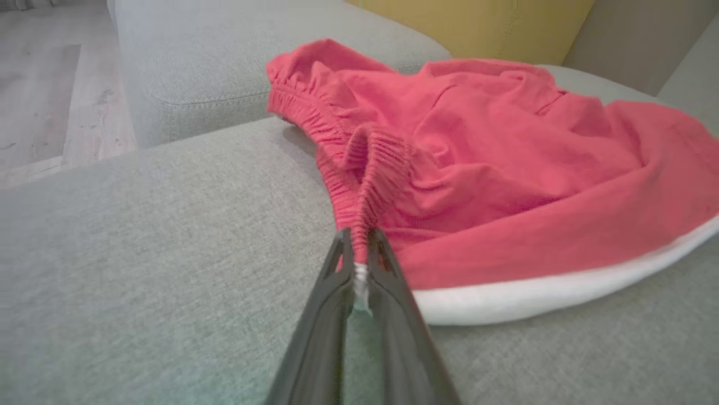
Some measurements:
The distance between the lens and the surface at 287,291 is 105 mm.
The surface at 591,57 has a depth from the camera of 629 mm.
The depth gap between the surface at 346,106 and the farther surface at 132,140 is 637 mm.
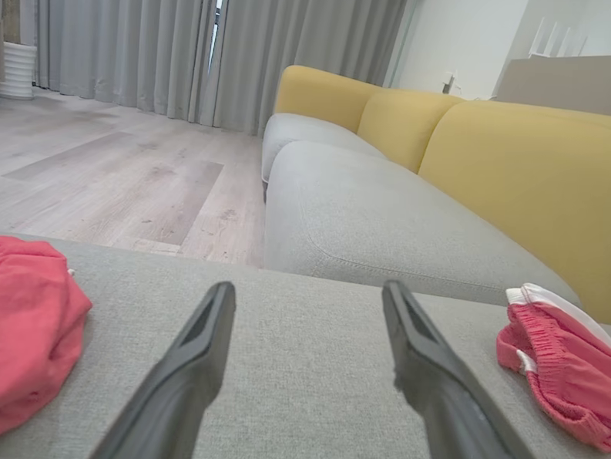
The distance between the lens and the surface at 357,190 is 875 mm.
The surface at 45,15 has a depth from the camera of 3055 mm.
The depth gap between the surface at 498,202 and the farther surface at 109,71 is 2200 mm.
